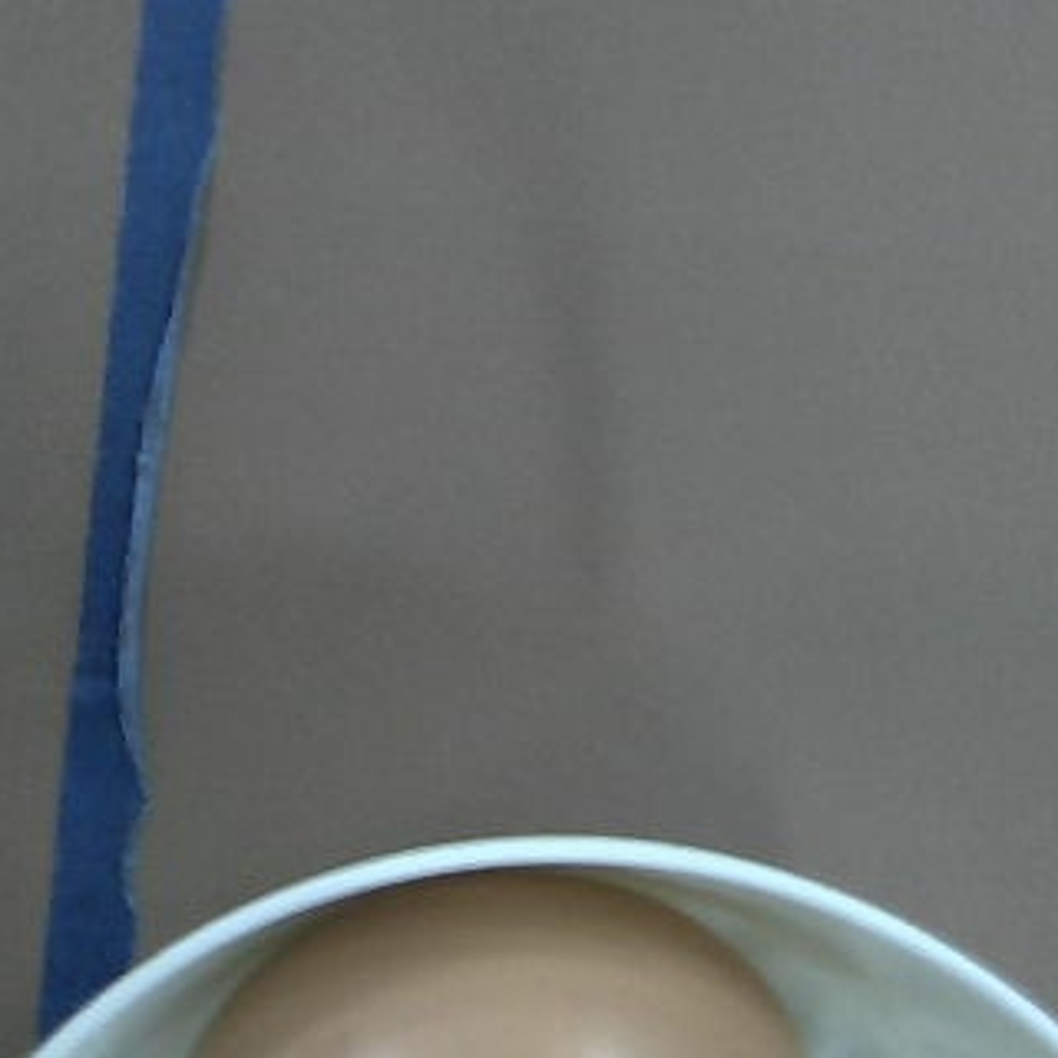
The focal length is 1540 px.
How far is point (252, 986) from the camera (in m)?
0.149
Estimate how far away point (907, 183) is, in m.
0.176
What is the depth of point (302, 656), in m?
0.174
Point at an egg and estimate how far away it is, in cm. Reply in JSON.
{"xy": [497, 1026], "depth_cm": 13.9}
